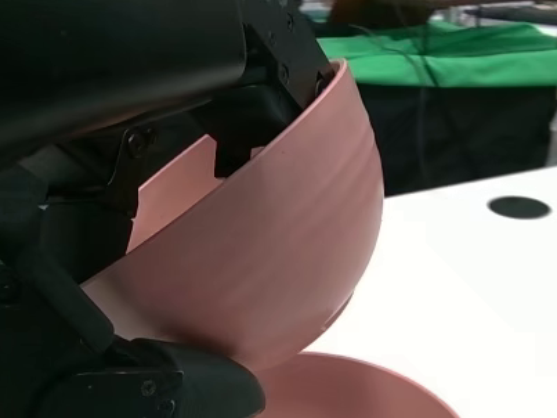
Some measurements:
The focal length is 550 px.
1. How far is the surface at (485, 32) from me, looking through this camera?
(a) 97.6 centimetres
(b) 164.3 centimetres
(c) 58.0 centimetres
a
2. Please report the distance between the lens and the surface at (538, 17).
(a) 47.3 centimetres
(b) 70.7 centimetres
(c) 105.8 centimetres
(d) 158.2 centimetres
c
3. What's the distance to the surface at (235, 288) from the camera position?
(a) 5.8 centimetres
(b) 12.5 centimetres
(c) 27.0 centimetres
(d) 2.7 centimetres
b
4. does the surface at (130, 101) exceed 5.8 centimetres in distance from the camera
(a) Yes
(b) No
a
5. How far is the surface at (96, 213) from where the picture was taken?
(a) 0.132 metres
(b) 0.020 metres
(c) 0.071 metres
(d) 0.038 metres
a
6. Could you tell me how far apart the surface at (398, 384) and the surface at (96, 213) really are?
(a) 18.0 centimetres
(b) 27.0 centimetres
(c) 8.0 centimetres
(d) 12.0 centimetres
a
